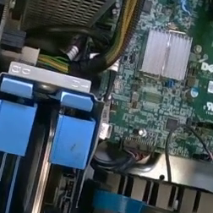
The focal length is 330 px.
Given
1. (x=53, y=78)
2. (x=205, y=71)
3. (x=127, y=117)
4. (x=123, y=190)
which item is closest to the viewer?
(x=53, y=78)

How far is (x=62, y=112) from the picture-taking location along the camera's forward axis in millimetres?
184

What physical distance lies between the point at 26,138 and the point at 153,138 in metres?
0.191

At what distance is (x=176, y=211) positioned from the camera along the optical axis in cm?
26.5

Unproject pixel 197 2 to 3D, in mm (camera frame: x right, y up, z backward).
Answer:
(88, 103, -355)

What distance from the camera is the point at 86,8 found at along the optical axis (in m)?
0.222

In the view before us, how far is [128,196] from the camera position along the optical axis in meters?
0.252

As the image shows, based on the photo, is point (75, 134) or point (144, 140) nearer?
point (75, 134)

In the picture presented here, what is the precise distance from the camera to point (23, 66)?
17.1cm

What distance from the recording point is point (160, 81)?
0.343 meters

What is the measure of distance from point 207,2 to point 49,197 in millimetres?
268

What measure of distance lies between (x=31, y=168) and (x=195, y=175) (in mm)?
223

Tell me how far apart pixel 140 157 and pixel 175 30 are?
0.128m

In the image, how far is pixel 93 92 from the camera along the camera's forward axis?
0.274 meters

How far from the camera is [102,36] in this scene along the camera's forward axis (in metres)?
0.248

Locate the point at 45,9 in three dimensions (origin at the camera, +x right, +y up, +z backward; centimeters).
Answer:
(-4.4, 6.9, -23.6)

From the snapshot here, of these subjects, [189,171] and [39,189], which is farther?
[189,171]

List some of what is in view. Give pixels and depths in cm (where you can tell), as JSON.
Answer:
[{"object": "disk", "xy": [74, 138], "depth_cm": 17.8}, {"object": "cables", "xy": [127, 20]}]
